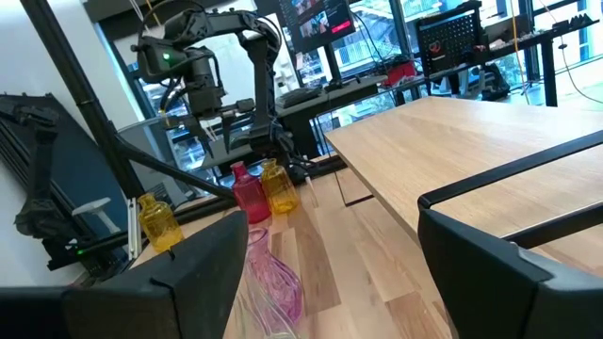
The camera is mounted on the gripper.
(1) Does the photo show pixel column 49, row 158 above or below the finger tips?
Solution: Pixel column 49, row 158 appears above the finger tips in the photo.
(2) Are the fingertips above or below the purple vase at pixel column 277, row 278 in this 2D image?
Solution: The fingertips appear above the purple vase at pixel column 277, row 278 in the 2D image.
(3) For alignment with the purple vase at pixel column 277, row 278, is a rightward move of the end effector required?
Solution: No.
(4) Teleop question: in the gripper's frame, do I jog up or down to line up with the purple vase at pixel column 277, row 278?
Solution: It's down.
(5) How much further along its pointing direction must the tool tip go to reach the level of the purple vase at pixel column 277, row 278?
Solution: About 10.1 inches, forward only.
